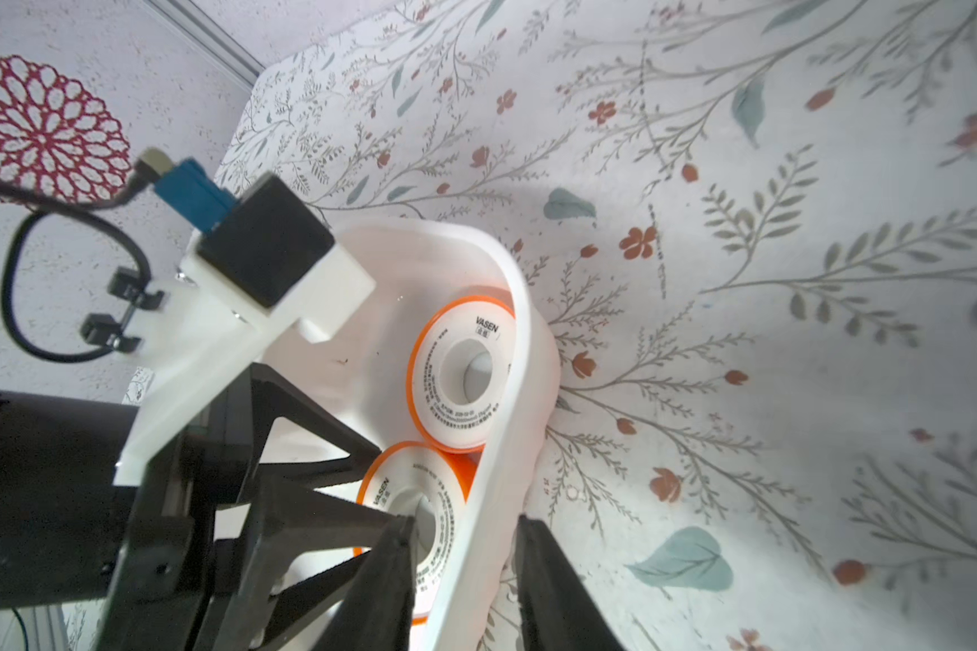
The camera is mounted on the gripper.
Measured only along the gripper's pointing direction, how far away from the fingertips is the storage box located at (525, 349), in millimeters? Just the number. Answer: 52
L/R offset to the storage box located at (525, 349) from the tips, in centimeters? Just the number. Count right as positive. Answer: 2.1
